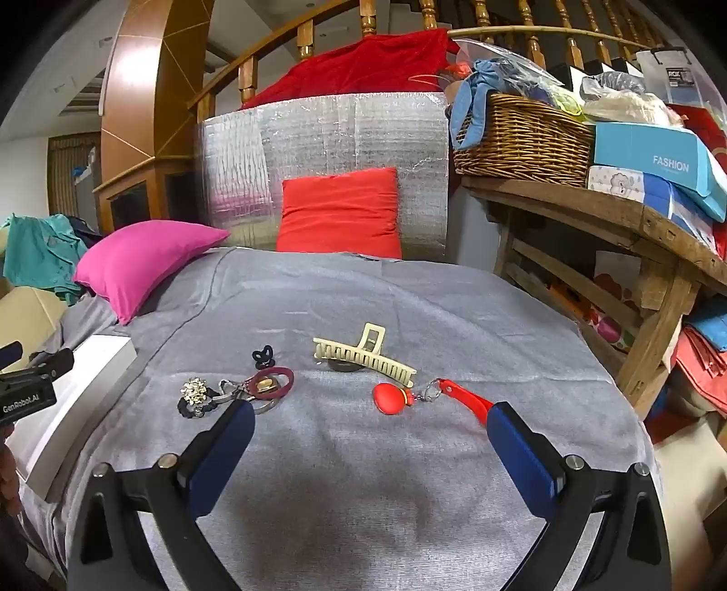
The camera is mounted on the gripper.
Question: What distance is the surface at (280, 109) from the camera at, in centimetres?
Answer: The surface at (280, 109) is at a depth of 77.4 cm.

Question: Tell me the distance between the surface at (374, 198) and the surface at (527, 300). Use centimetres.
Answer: The distance separating the surface at (374, 198) and the surface at (527, 300) is roughly 58.4 cm.

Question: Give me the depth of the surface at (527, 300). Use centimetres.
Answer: From the viewpoint of this photo, the surface at (527, 300) is 53.2 cm away.

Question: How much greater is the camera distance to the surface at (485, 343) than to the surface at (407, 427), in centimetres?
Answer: The offset in depth of the surface at (485, 343) relative to the surface at (407, 427) is 11.7 cm.

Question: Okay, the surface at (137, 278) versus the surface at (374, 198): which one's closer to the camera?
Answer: Between the surface at (137, 278) and the surface at (374, 198), the lens is nearest to the surface at (137, 278).

